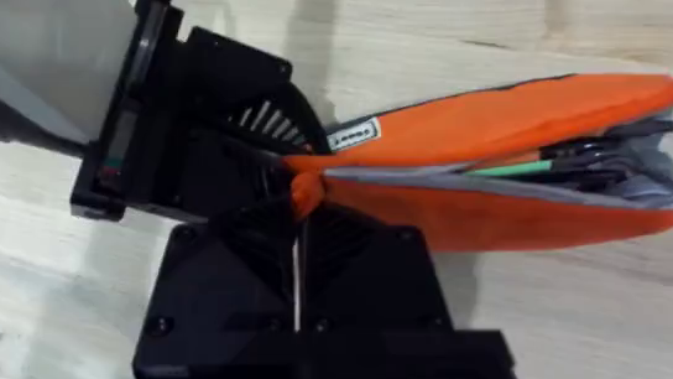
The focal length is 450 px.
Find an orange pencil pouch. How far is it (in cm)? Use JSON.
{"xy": [392, 175], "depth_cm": 23.0}
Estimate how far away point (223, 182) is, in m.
0.20
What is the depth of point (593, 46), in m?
0.30
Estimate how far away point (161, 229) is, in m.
0.35
